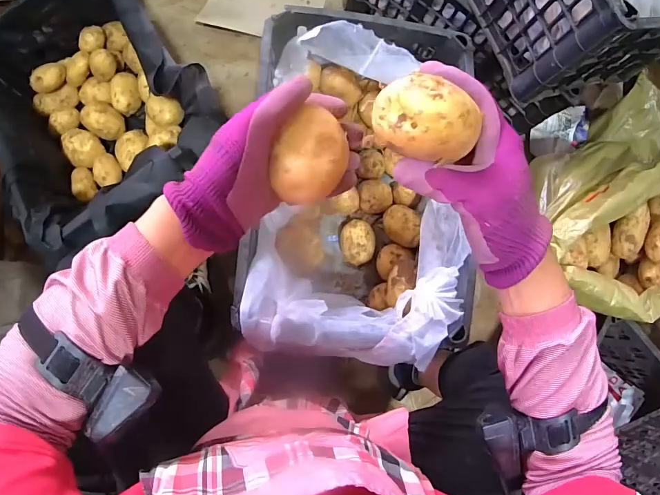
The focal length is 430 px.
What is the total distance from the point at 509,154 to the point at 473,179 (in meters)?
0.037

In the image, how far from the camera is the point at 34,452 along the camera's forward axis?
210 mm

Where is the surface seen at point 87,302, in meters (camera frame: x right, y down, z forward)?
(-0.169, 0.040, 0.262)

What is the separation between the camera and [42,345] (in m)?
0.248

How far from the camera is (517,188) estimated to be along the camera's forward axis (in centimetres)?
26.1

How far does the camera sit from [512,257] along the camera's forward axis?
0.273 metres

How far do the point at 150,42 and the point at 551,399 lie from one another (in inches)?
26.70

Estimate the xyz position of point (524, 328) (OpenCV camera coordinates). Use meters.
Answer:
(0.150, 0.062, 0.298)

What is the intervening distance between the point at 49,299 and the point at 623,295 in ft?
2.327

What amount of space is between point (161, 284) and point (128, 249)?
36mm

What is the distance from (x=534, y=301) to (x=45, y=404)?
1.204ft

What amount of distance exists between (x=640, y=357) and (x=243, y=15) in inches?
44.80

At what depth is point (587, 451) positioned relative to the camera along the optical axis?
10.84 inches

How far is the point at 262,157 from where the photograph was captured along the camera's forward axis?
294mm

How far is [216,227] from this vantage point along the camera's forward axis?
0.294m

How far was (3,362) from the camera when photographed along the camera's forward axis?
0.764 feet

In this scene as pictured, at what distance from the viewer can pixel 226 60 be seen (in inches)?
33.36

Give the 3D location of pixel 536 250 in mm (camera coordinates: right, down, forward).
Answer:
(141, 3, 265)
